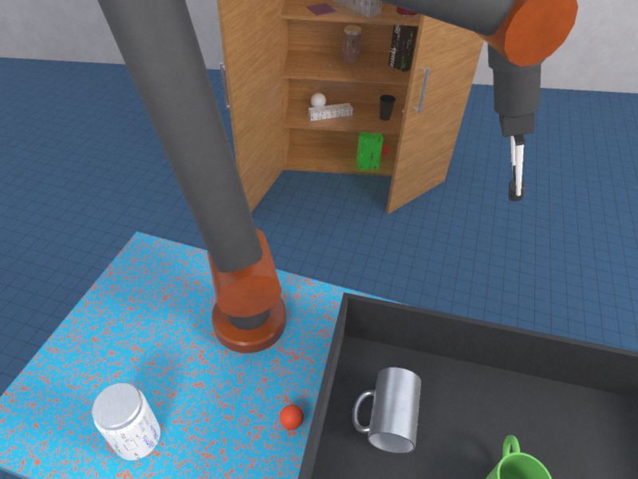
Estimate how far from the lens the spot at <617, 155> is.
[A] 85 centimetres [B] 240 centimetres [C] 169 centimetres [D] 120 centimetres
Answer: B
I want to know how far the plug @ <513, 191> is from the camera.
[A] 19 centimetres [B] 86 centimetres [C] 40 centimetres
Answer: B
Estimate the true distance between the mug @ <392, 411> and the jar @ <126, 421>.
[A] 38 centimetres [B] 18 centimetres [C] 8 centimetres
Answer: A
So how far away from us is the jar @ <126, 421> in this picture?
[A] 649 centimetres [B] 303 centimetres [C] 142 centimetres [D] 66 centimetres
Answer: D
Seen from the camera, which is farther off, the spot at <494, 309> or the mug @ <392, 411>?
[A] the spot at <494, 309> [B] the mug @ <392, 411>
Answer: A
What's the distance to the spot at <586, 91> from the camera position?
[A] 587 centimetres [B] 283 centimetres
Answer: B
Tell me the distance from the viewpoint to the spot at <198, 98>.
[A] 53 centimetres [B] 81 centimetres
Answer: A
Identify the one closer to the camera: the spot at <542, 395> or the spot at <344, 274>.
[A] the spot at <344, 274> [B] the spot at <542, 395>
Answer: B
